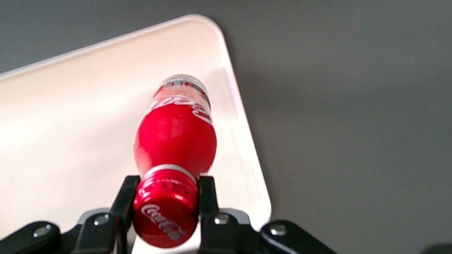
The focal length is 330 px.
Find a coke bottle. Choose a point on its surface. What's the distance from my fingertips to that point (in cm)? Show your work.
Where the fingertips would meet: at (165, 194), depth ≈ 15.5 cm
Coke bottle: at (174, 138), depth ≈ 16.5 cm
Ahead = object depth - fingertip depth = 16.5 - 15.5 = 1.0 cm
Right of the fingertips ≈ 0.4 cm
Down from the fingertips ≈ -2.5 cm
Total distance = sqrt(ahead^2 + right^2 + down^2) = sqrt(1.0^2 + 0.4^2 + (-2.5)^2) = 2.7 cm
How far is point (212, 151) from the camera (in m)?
0.182
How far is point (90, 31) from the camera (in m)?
0.369
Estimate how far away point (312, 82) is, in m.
0.354
